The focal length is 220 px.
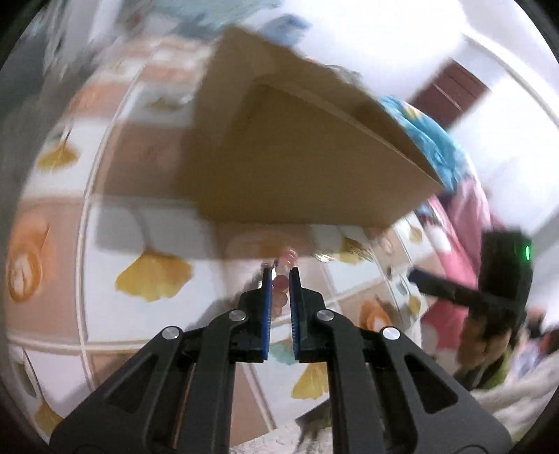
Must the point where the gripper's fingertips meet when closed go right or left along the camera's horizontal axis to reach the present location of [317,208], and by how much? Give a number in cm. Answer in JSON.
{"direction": "right", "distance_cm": 3.1}

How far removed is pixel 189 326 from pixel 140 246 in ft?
0.195

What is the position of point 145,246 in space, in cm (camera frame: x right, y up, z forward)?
(-8.9, -1.6, 11.9)

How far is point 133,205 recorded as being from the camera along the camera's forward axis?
0.127m

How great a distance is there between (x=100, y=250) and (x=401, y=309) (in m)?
0.311

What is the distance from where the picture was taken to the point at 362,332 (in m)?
0.073

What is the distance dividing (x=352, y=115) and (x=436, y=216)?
0.312m

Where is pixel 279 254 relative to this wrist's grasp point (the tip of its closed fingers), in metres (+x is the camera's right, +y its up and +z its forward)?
(-0.002, 0.009, 0.047)

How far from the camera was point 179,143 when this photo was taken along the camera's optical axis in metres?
0.180

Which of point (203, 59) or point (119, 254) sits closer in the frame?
point (119, 254)

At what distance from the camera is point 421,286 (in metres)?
0.167

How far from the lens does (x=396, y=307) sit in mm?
224

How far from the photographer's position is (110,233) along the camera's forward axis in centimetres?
10.8

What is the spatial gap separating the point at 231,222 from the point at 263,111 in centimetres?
10.0

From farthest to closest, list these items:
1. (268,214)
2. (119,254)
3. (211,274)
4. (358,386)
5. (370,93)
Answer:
(370,93) → (268,214) → (211,274) → (119,254) → (358,386)

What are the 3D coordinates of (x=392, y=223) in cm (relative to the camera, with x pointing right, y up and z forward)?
(17.2, -0.1, 30.2)

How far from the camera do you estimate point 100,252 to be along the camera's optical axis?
3.84 inches

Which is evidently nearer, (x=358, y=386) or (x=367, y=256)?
(x=358, y=386)

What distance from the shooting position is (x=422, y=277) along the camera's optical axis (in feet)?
0.625

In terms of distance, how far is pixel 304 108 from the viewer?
0.089 m

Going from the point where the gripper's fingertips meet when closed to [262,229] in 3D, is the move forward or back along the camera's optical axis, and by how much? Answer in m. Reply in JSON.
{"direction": "forward", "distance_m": 0.051}

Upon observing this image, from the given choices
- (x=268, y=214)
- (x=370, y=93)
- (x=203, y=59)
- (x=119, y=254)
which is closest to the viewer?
(x=119, y=254)

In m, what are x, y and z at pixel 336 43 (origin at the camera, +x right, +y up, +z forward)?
(0.549, 1.799, 1.539)

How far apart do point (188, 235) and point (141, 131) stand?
0.121 meters

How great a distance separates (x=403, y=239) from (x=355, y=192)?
21.3 cm

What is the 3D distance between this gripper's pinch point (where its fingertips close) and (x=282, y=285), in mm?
6

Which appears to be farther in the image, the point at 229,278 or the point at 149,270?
the point at 229,278
